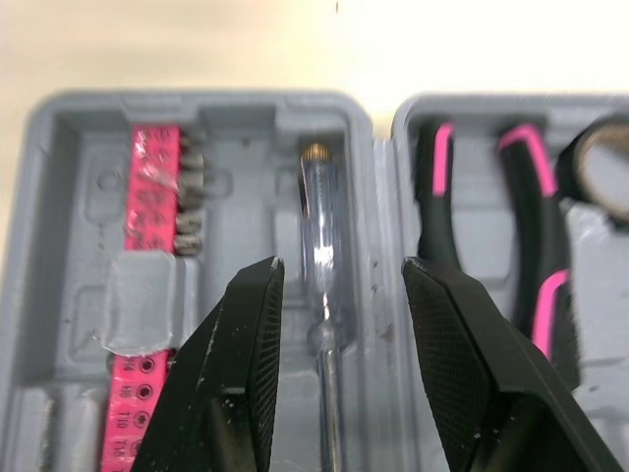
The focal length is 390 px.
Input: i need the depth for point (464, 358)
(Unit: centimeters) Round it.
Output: 6
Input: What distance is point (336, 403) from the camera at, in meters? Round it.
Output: 0.12
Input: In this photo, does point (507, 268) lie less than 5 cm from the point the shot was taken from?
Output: Nope
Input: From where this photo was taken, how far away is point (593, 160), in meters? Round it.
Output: 0.15
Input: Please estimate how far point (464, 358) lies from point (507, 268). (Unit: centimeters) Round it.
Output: 8
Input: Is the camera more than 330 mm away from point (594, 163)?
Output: Nope
